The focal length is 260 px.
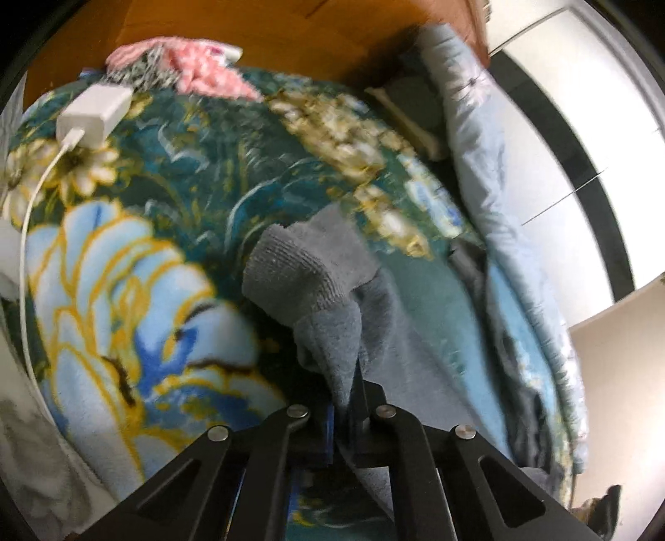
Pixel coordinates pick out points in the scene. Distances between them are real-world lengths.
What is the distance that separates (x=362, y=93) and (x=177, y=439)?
2.441 ft

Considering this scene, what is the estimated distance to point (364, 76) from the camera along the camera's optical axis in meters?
0.48

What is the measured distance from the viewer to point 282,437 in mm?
65

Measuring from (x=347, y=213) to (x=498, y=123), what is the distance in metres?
0.68

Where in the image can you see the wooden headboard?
[249, 33]

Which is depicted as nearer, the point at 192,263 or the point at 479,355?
the point at 192,263

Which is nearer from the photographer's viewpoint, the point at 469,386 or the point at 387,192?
the point at 469,386

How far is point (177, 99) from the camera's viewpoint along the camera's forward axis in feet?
0.51

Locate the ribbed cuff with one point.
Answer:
(303, 266)

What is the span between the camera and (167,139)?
13.5 cm

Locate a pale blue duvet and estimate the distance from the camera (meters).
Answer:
[482,137], 0.429 meters

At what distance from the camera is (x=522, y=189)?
1.31 meters

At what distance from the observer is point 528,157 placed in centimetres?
117.3

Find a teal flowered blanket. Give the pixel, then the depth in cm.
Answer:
[166, 175], 12.7 cm

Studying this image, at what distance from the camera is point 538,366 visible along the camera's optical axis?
0.51 m

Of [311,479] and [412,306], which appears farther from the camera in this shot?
[412,306]

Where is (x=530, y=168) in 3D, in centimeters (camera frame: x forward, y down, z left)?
(120.3, -82.8, -131.0)

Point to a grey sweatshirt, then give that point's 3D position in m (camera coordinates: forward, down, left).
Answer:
(398, 333), at (0.213, 0.036, -0.054)

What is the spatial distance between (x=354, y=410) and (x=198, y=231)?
127 millimetres

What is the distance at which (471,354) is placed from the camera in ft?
0.93

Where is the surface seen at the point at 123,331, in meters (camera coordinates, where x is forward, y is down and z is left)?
(0.085, 0.018, 0.097)

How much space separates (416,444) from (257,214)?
16.6 centimetres
